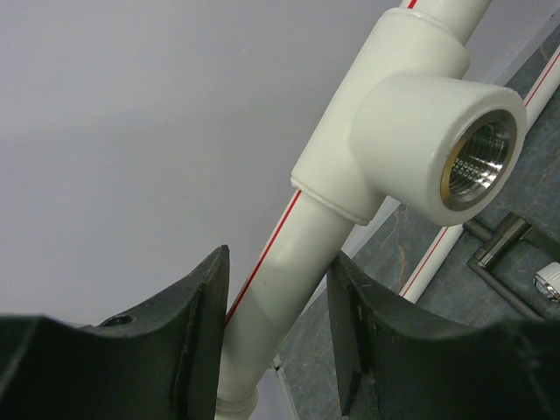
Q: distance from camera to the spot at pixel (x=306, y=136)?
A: 49.4 centimeters
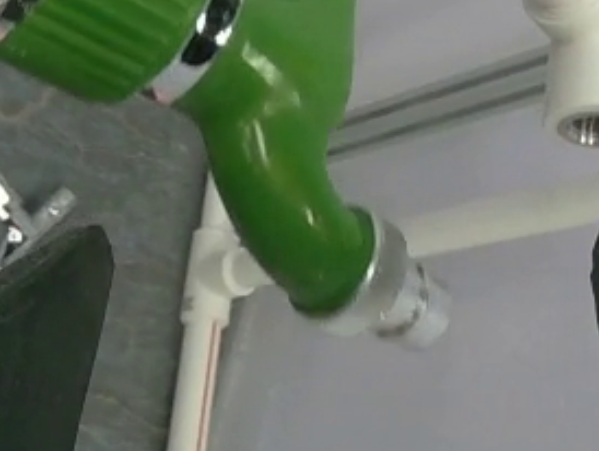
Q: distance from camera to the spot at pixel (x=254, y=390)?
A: 67.7 centimeters
